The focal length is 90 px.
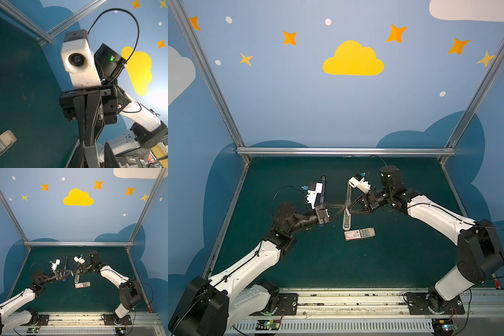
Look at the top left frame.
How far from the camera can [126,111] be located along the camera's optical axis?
10.51 inches

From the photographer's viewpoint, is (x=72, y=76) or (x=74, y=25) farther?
(x=74, y=25)

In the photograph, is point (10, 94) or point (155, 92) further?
point (155, 92)

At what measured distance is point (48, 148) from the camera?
0.375 m

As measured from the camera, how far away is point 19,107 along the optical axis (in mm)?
356

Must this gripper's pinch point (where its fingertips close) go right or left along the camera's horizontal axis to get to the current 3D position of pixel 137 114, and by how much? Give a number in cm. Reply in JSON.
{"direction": "right", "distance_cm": 16.1}

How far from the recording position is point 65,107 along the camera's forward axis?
0.162m

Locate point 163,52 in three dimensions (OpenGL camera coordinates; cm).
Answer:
(51.1, 18.6, -55.9)

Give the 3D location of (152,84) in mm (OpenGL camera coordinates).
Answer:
(463, -5, -584)

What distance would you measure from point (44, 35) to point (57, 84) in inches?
11.46

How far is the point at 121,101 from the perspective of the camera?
23.2 cm

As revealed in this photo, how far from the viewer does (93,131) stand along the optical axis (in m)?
0.112

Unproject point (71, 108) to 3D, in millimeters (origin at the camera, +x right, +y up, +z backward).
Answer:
(-21, -42, -171)

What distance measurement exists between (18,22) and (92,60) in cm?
59.1

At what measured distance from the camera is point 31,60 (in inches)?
21.00

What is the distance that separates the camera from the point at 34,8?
1.761 ft

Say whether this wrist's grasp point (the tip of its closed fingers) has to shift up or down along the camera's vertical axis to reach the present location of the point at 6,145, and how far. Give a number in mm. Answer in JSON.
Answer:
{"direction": "down", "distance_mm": 100}

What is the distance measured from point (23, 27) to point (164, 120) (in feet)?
3.400

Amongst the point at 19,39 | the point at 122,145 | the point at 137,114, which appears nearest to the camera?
the point at 137,114

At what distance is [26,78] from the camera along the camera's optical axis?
1.464 ft

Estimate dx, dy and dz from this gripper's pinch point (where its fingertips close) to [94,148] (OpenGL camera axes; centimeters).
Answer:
(0.1, -0.8, -0.5)

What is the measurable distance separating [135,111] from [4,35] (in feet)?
1.935

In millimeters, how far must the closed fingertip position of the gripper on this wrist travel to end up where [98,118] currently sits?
51

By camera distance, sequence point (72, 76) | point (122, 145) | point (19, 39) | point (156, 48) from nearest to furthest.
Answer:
point (72, 76) < point (122, 145) < point (19, 39) < point (156, 48)

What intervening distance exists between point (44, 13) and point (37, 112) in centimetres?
51.2

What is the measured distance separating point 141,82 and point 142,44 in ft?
0.756

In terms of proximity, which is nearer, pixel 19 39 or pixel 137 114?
pixel 137 114
